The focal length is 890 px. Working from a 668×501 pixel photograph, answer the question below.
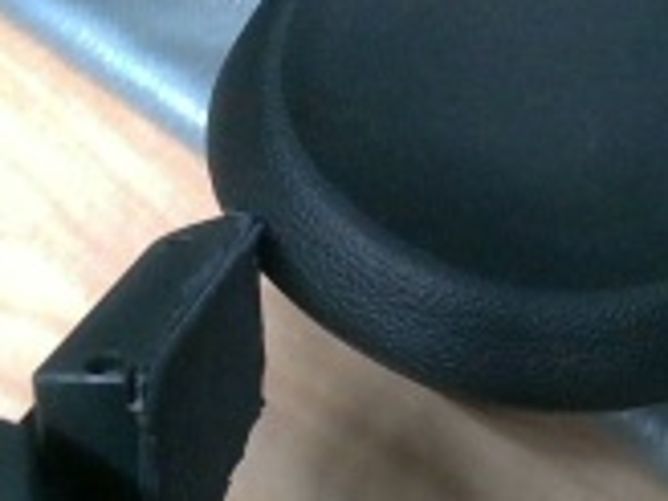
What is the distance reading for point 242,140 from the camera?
10.6 cm

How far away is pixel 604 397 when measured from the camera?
0.283 feet

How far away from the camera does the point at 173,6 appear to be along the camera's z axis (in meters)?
0.158

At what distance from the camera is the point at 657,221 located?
0.304ft

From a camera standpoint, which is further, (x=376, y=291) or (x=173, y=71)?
(x=173, y=71)

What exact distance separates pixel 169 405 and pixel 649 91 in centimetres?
7.1

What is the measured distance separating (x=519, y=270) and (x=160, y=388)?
0.039 m

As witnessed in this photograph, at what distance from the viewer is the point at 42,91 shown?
6.18 inches

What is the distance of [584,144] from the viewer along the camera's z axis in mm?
102

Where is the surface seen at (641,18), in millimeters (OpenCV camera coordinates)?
(42, -32, 116)

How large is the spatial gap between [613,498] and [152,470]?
2.82 inches

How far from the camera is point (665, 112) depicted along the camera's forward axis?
103 mm

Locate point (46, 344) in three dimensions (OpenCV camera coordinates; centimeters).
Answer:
(-4.1, 1.3, 13.2)

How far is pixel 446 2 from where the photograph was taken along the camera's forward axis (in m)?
0.122

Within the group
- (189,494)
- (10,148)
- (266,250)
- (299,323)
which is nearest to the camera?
(189,494)

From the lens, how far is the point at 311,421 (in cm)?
12.4

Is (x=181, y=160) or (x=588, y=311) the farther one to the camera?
(x=181, y=160)

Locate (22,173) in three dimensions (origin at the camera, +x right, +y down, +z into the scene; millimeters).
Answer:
(-49, -12, 148)

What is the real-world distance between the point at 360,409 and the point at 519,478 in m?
0.024

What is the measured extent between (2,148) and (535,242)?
96 millimetres

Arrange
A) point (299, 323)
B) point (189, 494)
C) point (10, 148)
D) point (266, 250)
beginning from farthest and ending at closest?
1. point (10, 148)
2. point (299, 323)
3. point (266, 250)
4. point (189, 494)

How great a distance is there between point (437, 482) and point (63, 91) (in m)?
0.092

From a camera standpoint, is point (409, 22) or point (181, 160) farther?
point (181, 160)
